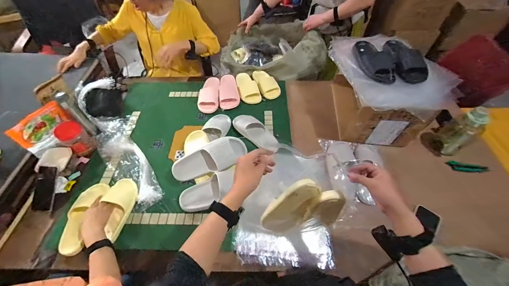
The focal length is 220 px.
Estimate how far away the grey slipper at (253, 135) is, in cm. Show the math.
Opposite edges: (235, 117), (277, 150)
True size across the line of sight: about 24.0 cm
Size in the image = sqrt((277 - 235)^2 + (150 - 117)^2) = 53 px
Distance from the camera = focal length * true size / size in the image = 220 * 24.0 / 53 = 99.6 cm
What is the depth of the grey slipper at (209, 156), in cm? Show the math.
Opposite edges: (174, 177), (243, 142)
True size across the line of sight: about 29.9 cm
Size in the image = sqrt((243 - 174)^2 + (177 - 142)^2) = 77 px
Distance from the camera = focal length * true size / size in the image = 220 * 29.9 / 77 = 85.4 cm
